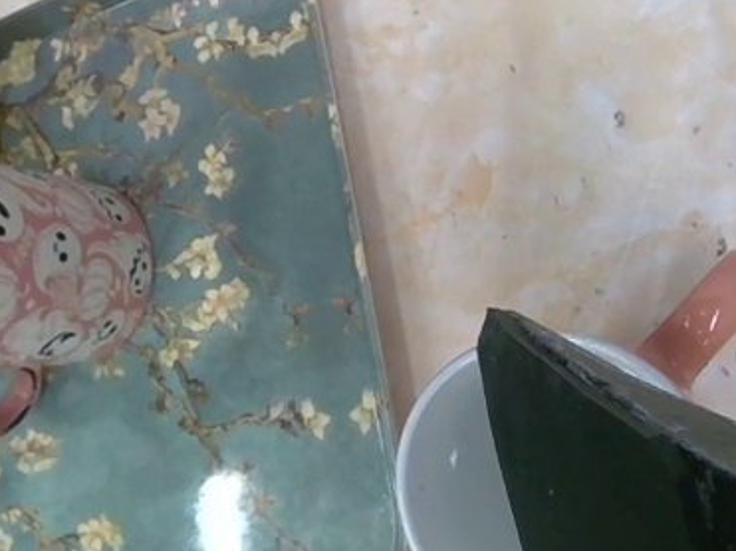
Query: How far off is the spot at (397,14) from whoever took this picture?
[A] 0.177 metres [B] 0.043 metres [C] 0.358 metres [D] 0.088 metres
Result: C
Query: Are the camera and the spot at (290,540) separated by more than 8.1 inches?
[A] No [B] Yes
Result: B
